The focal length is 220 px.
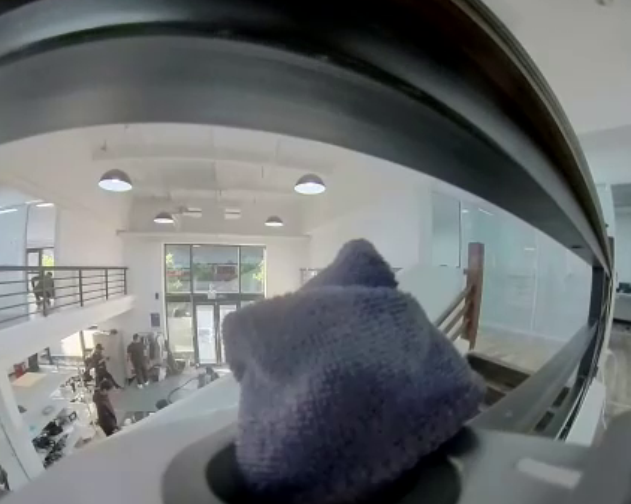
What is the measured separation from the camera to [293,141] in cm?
344.6

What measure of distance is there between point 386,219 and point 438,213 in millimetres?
713

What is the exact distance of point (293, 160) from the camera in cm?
396.8

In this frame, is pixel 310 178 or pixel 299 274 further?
pixel 299 274

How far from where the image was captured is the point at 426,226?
260.8cm

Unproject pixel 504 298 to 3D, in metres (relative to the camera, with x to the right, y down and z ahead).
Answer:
(2.578, 0.526, 2.521)

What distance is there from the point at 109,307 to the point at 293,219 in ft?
14.83

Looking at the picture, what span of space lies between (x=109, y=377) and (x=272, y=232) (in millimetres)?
5201

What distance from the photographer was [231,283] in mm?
5359

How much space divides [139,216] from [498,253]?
679.3 cm

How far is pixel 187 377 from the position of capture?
4435 mm

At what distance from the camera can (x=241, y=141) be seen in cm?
334.9

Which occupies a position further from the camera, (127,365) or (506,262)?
(127,365)

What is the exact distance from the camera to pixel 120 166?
322.7 centimetres

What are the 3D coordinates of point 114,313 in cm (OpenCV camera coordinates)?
(-398.9, 104.9, 343.9)

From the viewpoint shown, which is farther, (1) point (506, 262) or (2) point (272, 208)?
(2) point (272, 208)

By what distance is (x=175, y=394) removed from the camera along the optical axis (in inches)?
143.15

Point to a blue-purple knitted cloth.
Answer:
[340,358]

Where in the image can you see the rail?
(205,59)
